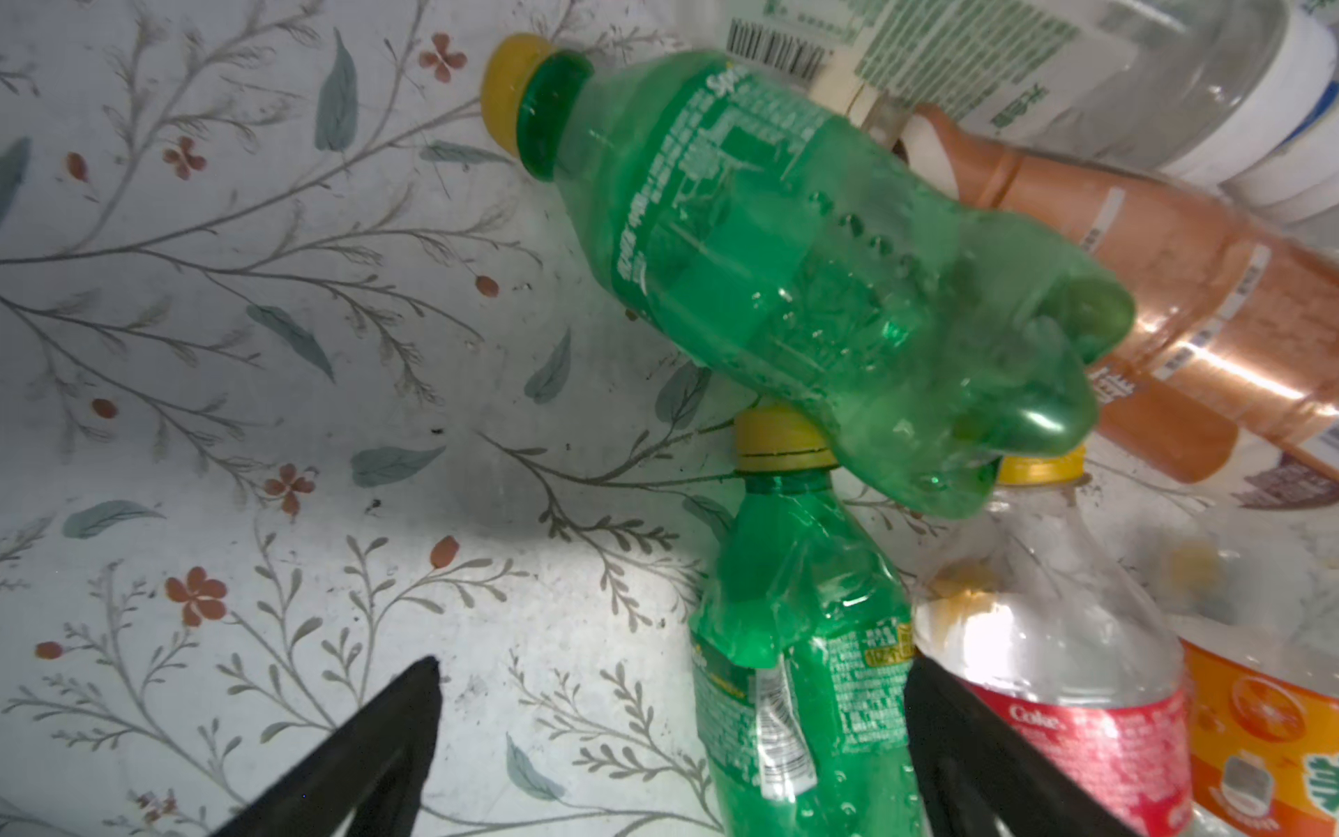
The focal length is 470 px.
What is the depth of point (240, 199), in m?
0.15
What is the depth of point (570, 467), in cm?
15.9
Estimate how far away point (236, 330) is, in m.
0.15
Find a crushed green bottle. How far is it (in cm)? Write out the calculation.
Location: (797, 689)
Edges: (690, 628), (911, 618)
Apparent size = sqrt((911 - 690)**2 + (628 - 618)**2) = 221 px
Physical size ~ 6.0 cm
Depth = focal length * physical size / apparent size = 470 * 6.0 / 221 = 12.8 cm
